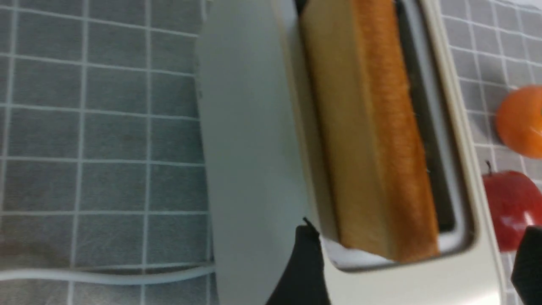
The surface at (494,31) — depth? 48.7 centimeters
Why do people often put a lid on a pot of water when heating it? A lid keeps the heat in, so the water boils faster.
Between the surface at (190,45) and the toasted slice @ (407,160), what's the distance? 25.7 centimeters
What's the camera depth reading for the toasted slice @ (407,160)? 11.9 centimeters
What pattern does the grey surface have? It has a grid of pale lines that makes it look tiled.
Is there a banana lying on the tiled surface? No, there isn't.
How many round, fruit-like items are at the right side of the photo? There are two round, fruit-like items.
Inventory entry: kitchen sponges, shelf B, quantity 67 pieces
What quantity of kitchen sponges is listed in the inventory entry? The entry lists 67 pieces of kitchen sponges.
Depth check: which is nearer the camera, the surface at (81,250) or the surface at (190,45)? The surface at (81,250)
